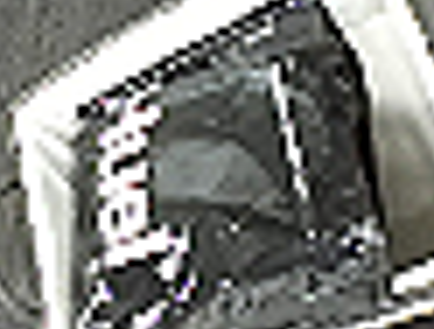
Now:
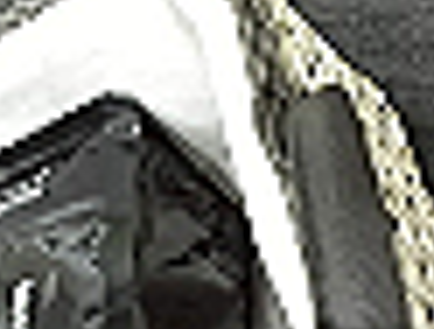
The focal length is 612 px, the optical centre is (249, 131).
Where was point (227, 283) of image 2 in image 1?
[357, 82]
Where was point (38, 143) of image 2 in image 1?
[264, 13]
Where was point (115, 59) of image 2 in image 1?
out of view
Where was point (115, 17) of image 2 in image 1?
out of view
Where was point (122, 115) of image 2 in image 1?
out of view
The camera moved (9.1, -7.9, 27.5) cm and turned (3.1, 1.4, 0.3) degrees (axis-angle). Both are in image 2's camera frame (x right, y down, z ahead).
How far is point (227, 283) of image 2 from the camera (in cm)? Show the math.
In image 1: (357, 82)
Lens distortion: small
Corrected for the turn = (357, 82) rotated by (-3.1, -1.4, -0.3) degrees = (341, 115)
Shift in y = 115 − 283 = -168 px
Pixels from centre = 115 − 131 = -16 px
Depth = (focal length × move down − pixels from centre × move ahead) ÷ shift = (612 × (-7.9) − (-16) × 27.5) ÷ (-168) = (-4834.8 − (-440)) ÷ (-168) = -4394.8 ÷ (-168) = 26.2 cm
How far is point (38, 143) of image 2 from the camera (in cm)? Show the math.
In image 1: (264, 13)
Lens distortion: small
Corrected for the turn = (264, 13) rotated by (-3.1, -1.4, -0.3) degrees = (248, 47)
Shift in x = 248 − 38 = 210 px
Pixels from centre = 248 − 249 = -1 px
Depth = (focal length × move right − pixels from centre × move ahead) ÷ shift = (612 × 9.1 − (-1) × 27.5) ÷ 210 = (5569.2 − (-27.5)) ÷ 210 = 5596.7 ÷ 210 = 26.7 cm
